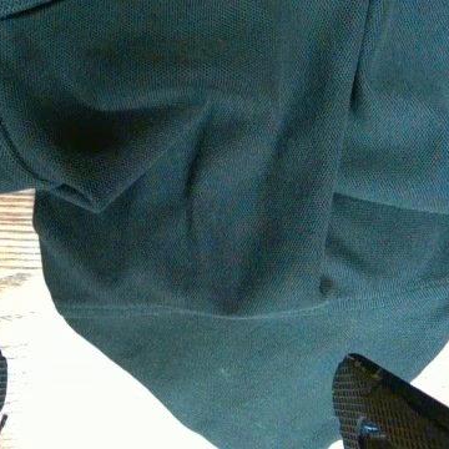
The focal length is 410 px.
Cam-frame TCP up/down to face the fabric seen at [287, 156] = Up.
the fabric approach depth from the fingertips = 3 inches.
